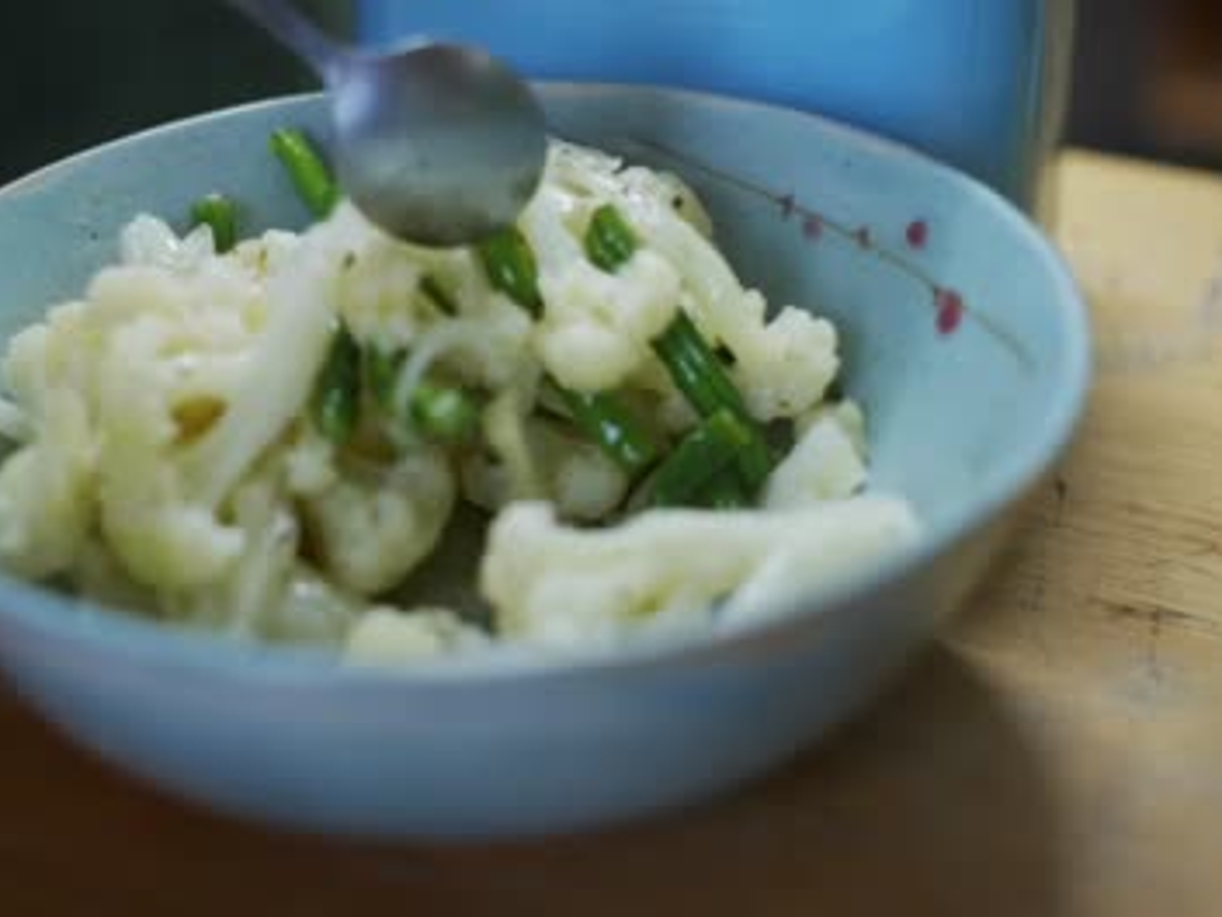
depth to the spoon bowl at column 435, row 144 (centimetres): 44
width across the spoon bowl at column 435, row 144 (centimetres): 4
measured depth of the cauliflower floret at column 668, row 564 (centimetres): 41
